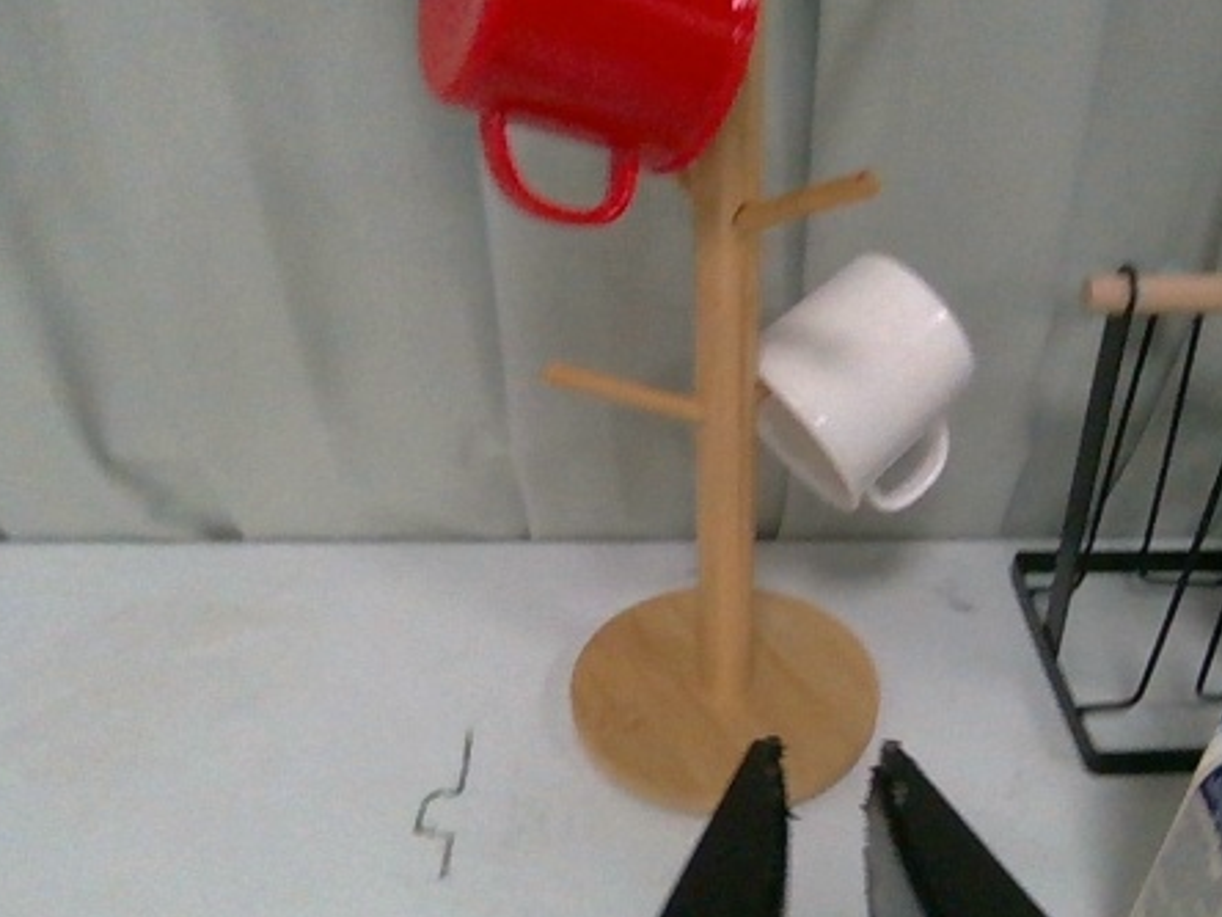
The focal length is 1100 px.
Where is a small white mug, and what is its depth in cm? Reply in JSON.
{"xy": [865, 364], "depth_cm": 36.6}
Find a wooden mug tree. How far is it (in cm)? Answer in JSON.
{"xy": [725, 665], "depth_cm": 42.9}
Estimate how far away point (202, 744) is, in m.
0.438
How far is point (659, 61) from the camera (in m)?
0.271
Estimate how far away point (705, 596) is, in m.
0.413
